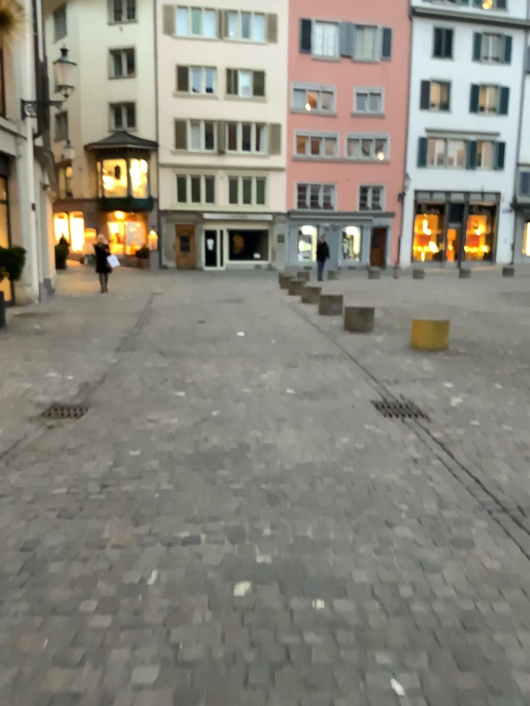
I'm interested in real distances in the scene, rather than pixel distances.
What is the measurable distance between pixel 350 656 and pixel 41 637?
107cm

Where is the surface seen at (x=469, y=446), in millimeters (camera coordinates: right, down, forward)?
(1485, 735, 4293)

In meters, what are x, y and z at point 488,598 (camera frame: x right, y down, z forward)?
(0.90, 1.01, 2.38)

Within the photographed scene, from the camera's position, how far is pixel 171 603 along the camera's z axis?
2258 millimetres

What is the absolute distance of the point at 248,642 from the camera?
2049 millimetres

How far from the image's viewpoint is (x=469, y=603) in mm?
2334

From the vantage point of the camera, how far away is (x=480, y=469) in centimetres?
385

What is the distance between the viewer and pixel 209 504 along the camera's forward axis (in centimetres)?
317

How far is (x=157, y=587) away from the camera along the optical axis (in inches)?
93.2

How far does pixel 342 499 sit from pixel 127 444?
164cm

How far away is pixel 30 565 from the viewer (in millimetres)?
2547

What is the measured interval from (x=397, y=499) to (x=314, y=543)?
759 mm

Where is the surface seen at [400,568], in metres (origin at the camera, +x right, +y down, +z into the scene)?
(0.59, 0.97, 2.59)

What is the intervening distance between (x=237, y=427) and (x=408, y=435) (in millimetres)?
1308

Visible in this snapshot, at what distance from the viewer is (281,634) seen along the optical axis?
2100 mm

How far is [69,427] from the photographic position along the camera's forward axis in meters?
4.55

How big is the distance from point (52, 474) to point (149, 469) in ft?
1.89
